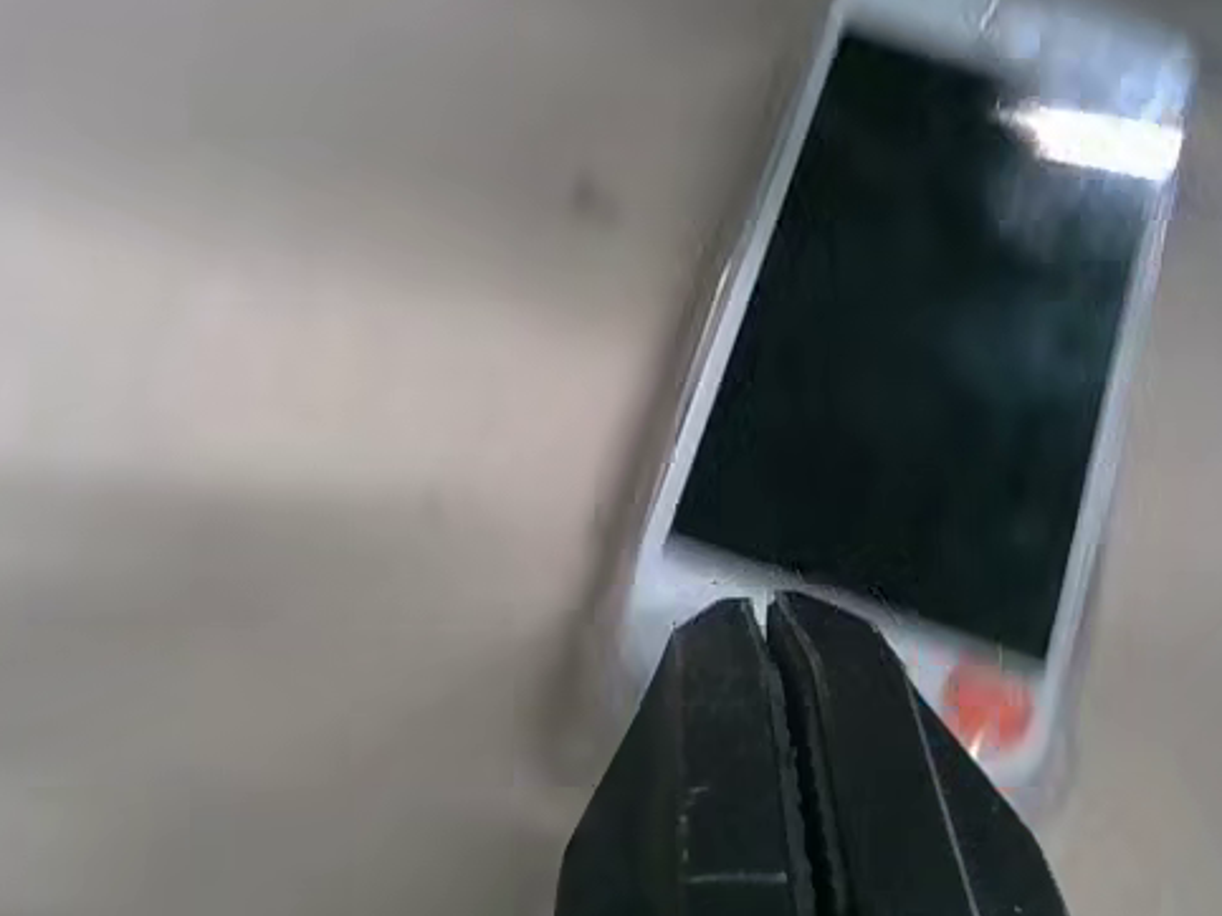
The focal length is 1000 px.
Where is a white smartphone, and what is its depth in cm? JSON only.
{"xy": [891, 446], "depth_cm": 12.4}
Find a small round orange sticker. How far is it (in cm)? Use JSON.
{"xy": [987, 704], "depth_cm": 11.5}
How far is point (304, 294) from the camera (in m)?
0.127
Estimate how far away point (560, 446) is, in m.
0.122
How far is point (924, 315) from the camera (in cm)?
13.0
